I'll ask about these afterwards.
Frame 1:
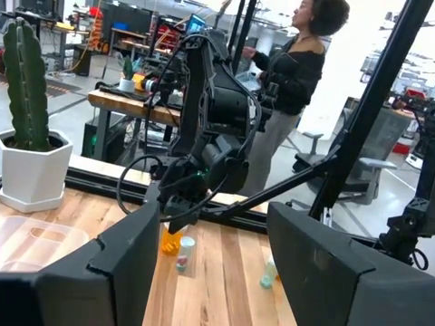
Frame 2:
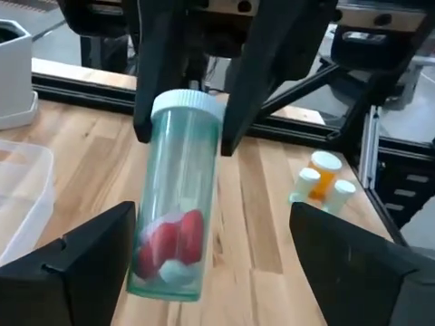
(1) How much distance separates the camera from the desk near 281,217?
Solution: 0.44 meters
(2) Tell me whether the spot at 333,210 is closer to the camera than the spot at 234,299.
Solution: no
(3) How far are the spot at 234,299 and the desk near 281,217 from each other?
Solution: 0.16 meters
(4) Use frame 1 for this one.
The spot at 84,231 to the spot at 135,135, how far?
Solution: 2.29 meters
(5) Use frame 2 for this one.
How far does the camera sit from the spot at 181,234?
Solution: 0.09 meters
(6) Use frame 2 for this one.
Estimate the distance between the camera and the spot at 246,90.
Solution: 0.11 meters
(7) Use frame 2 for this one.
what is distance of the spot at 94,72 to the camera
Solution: 0.68 meters
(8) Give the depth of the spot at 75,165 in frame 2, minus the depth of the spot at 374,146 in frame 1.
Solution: -2.08 meters
